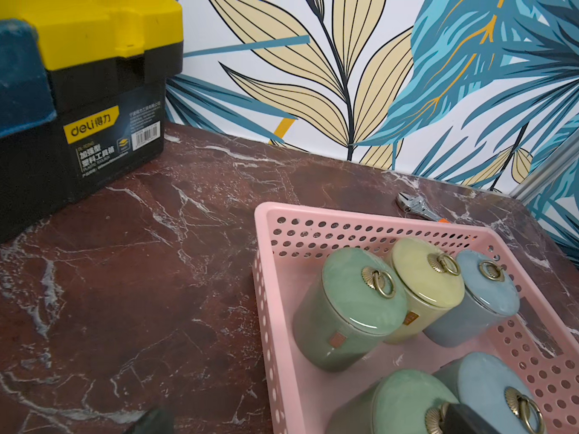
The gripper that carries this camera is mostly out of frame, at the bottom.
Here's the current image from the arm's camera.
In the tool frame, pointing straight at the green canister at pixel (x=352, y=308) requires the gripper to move down.
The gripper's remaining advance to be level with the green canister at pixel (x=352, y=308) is 11.7 cm.
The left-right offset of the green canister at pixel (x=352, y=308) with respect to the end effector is 3.4 cm to the right.
